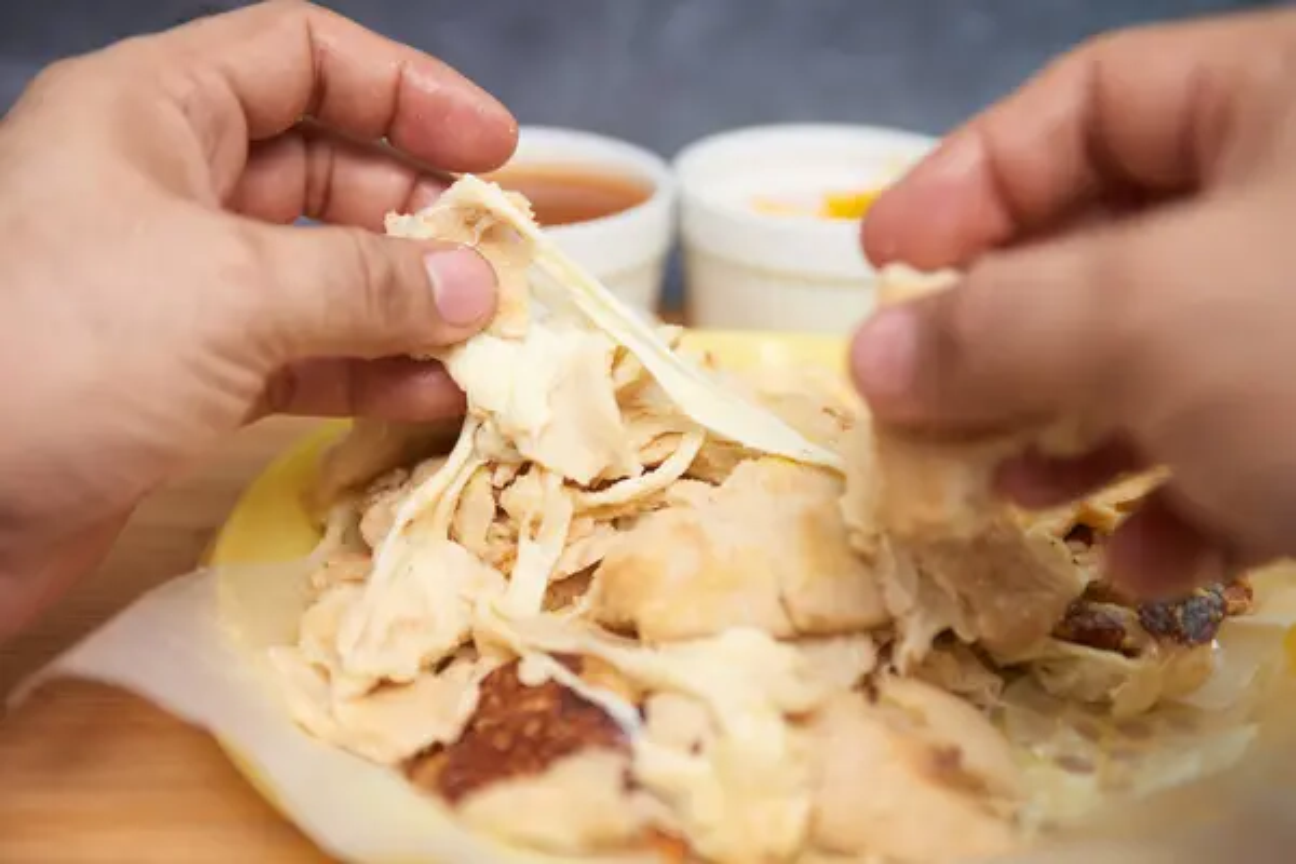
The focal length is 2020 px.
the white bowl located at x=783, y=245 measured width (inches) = 2.8
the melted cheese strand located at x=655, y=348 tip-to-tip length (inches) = 3.6
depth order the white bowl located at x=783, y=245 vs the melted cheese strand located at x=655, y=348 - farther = white bowl
